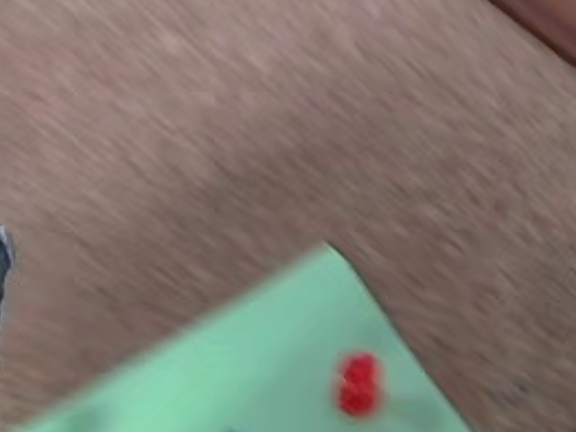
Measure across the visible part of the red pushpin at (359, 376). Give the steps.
Actual size ≈ 1.1 cm
Edge pixels: (359, 354), (359, 417)
Apparent size = 417 - 354 = 63 px
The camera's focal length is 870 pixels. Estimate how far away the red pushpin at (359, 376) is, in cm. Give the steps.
Distance from the camera = focal length · actual size / apparent size = 870 · 1.1 / 63 = 15.2 cm
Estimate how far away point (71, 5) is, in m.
0.196
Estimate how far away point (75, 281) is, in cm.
15.9
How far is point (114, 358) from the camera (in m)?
0.151
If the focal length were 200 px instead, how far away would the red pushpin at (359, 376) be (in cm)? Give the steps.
Distance from the camera = focal length · actual size / apparent size = 200 · 1.1 / 63 = 3.5 cm
